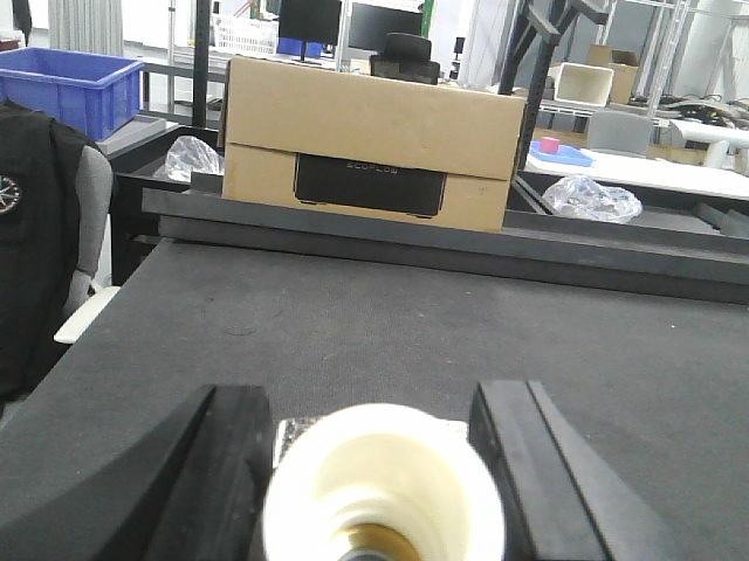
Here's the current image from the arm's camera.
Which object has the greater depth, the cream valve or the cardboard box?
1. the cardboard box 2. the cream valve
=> 1
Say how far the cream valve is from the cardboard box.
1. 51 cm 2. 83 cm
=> 2
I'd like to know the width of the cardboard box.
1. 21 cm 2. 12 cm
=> 1
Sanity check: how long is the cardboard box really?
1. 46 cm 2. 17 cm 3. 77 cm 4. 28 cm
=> 1
